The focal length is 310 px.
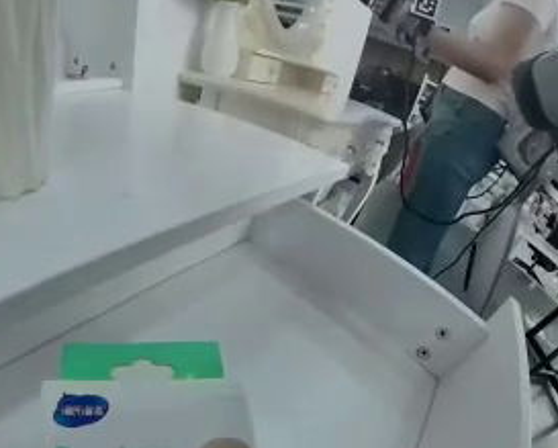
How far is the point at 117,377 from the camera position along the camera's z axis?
0.282 ft

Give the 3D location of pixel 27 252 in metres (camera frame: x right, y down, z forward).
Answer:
(-0.099, 0.006, 0.098)

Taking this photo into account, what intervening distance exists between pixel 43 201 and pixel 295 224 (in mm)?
278

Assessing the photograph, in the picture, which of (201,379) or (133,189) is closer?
(201,379)

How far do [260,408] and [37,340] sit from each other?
18.3 centimetres

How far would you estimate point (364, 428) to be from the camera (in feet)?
0.78

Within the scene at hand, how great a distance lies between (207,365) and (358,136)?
3.360 feet

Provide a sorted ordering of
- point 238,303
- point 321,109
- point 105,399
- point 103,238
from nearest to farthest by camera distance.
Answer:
point 105,399 → point 103,238 → point 238,303 → point 321,109

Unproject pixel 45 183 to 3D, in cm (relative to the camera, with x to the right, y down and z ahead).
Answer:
(-13.0, -3.3, 15.0)

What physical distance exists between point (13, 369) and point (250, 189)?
0.22 meters

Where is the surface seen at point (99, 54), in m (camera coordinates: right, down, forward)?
(-0.281, -0.324, 0.487)

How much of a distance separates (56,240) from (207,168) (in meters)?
0.14

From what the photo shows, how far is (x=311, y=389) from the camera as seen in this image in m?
0.25

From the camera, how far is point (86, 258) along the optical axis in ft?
0.36

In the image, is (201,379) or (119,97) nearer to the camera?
(201,379)

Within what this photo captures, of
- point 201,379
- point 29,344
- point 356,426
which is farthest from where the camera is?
point 356,426

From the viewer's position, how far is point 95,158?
0.647 ft

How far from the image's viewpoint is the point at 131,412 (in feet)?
0.26

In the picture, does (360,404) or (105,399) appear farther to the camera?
(360,404)

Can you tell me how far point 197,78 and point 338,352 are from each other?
808 millimetres

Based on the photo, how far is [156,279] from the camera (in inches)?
10.86

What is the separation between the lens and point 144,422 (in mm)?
79

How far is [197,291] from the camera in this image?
29.3 cm
